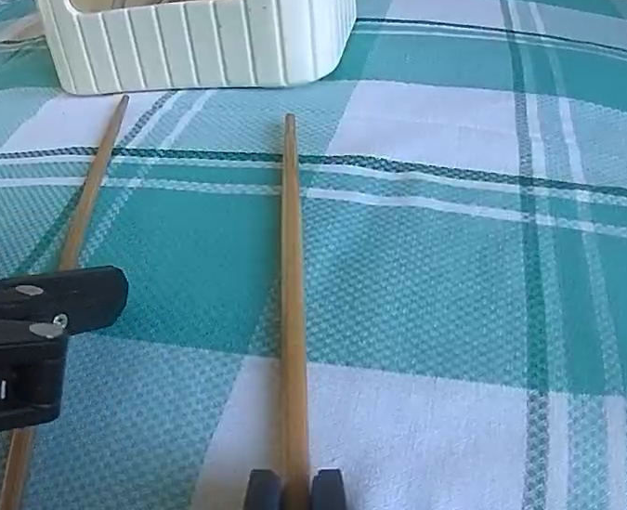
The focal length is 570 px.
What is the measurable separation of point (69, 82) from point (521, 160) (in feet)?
0.77

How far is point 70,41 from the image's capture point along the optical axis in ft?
0.88

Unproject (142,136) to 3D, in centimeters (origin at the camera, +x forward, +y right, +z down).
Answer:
(24.9, -7.7, -5.6)

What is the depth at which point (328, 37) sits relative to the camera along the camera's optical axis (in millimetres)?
268

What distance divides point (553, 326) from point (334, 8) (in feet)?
0.63

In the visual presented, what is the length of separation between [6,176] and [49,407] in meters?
0.17

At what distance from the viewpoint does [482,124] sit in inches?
9.45

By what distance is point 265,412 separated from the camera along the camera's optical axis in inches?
5.49

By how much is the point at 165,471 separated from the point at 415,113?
18.6cm

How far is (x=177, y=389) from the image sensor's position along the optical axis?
0.15m

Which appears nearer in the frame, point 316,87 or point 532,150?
point 532,150

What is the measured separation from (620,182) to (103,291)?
0.640 feet

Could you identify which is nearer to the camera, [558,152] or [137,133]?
[558,152]

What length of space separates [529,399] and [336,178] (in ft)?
0.36

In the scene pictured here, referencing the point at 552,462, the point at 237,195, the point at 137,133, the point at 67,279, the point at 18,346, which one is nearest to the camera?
the point at 18,346

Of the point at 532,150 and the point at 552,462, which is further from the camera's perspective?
the point at 532,150

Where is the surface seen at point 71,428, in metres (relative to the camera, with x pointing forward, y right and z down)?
(0.137, -0.065, 0.045)

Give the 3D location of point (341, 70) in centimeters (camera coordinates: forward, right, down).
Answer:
(28.8, 1.5, -9.7)

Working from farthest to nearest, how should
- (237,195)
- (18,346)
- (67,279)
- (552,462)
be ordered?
(237,195) → (67,279) → (552,462) → (18,346)

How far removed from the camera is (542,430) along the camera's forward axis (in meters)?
0.13

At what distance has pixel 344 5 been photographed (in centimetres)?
29.1

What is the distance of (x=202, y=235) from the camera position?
0.19 meters

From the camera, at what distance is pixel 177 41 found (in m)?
0.26
